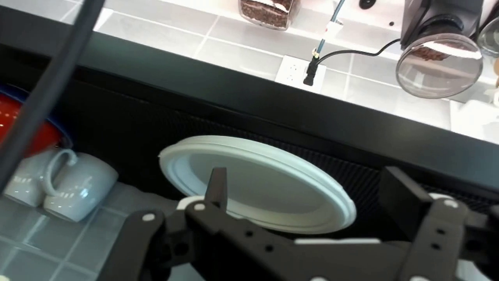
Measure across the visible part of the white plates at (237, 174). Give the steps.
True span ≈ 20.6 cm
Edges: (165, 148), (354, 218)
Span in the image = √((354 − 165)² + (218 − 148)²) = 202 px
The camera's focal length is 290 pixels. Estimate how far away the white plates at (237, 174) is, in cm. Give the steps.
Depth = focal length × true span ÷ span in the image = 290 × 20.6 ÷ 202 = 29.6 cm
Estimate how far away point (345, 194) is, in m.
0.27
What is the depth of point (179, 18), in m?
0.84
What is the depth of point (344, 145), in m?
0.25
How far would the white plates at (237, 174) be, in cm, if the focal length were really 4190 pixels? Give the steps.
Depth = focal length × true span ÷ span in the image = 4190 × 20.6 ÷ 202 = 427.3 cm
